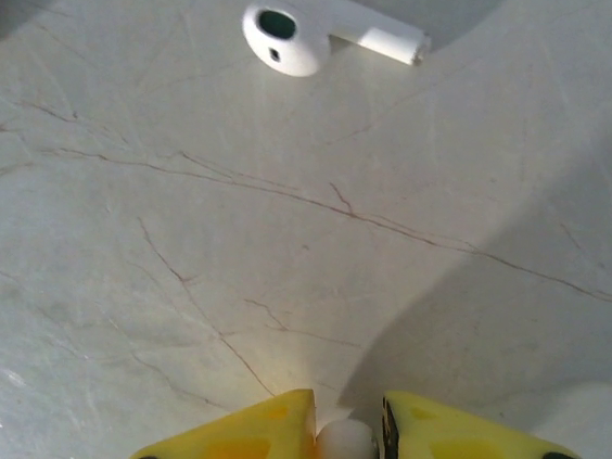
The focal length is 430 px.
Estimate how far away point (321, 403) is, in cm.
9.7
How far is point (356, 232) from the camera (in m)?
0.089
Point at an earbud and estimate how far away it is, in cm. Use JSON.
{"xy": [288, 25], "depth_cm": 6.9}
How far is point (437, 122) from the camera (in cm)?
8.4
